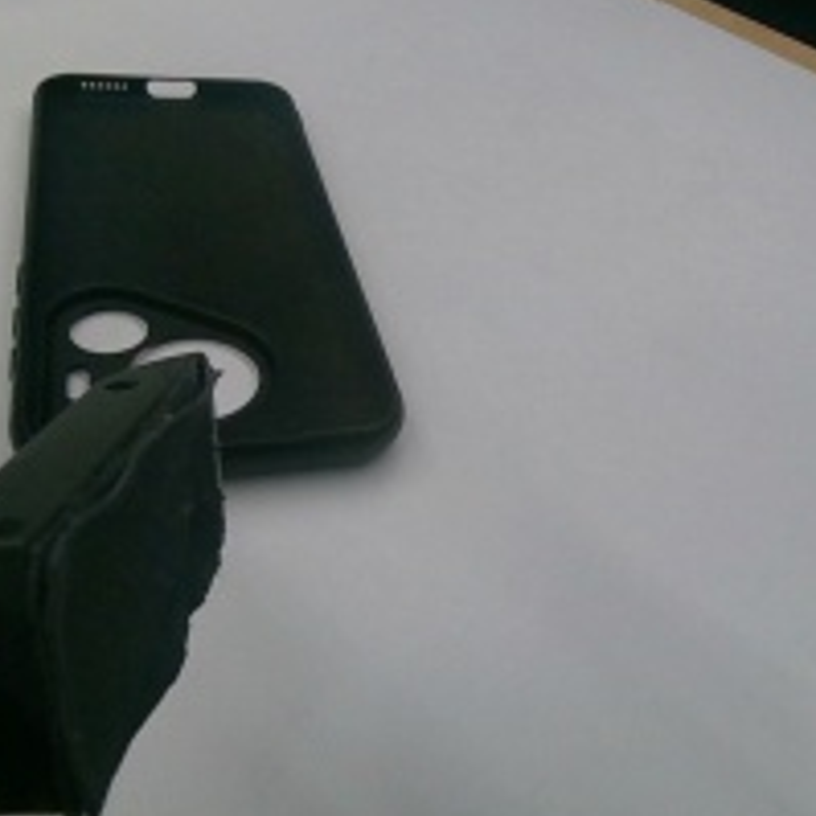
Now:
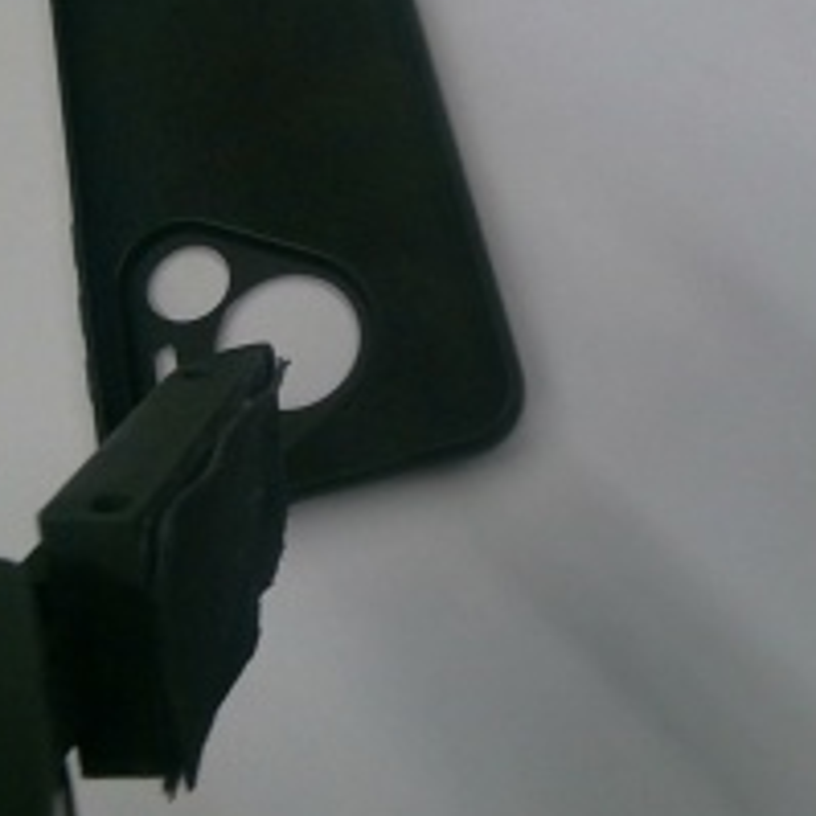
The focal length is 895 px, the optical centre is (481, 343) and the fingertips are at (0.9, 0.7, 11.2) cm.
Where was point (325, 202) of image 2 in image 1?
[239, 291]
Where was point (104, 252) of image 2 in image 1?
[38, 295]
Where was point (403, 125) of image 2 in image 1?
[309, 253]
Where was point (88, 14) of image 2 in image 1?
[57, 164]
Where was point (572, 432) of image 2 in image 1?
[451, 448]
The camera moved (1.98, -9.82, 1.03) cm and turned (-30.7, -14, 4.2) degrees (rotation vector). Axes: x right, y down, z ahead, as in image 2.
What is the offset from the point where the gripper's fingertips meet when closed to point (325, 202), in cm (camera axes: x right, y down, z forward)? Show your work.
Match in image 1: (239, 291)
Lens distortion: small
With the camera's turn undone = (239, 291) rotated by (30.7, 14, -4.2) degrees = (421, -235)
Disparity in y = -235 - 202 = -437 px
Pixels from centre = -235 - 343 = -578 px
Depth = (focal length * move down - pixels from centre * move ahead) / disparity = (895 * (-9.82) - (-578) * 1.03) / (-437) = (-8788.9 - (-595.34)) / (-437) = -8193.56 / (-437) = 18.7 cm
Right of the camera = (x - centre x) * depth / focal length = (325 - 481) * 18.7 / 895 = -3.3 cm
Down from the camera = (y - centre y) * depth / focal length = (202 - 343) * 18.7 / 895 = -2.9 cm
Offset = (right, down, depth) - fingertips = (-3.3, -2.9, 18.7) - (0.9, 0.7, 11.2) = (-4.2, -3.6, 7.5) cm
Would the fingertips close on that exact spot? no
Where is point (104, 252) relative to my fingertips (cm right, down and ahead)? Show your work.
Match in image 1: (38, 295)
Lens distortion: small
With the camera's turn undone = (38, 295) rotated by (30.7, 14, -4.2) degrees = (216, -194)
Disparity in y = -194 - 252 = -446 px
Pixels from centre = -194 - 343 = -537 px
Depth = (focal length * move down - pixels from centre * move ahead) / disparity = (895 * (-9.82) - (-537) * 1.03) / (-446) = (-8788.9 - (-553.11)) / (-446) = -8235.79 / (-446) = 18.5 cm
Right of the camera = (x - centre x) * depth / focal length = (104 - 481) * 18.5 / 895 = -7.8 cm
Down from the camera = (y - centre y) * depth / focal length = (252 - 343) * 18.5 / 895 = -1.9 cm
Offset = (right, down, depth) - fingertips = (-7.8, -1.9, 18.5) - (0.9, 0.7, 11.2) = (-8.7, -2.6, 7.3) cm
Would the fingertips close on that exact spot? no
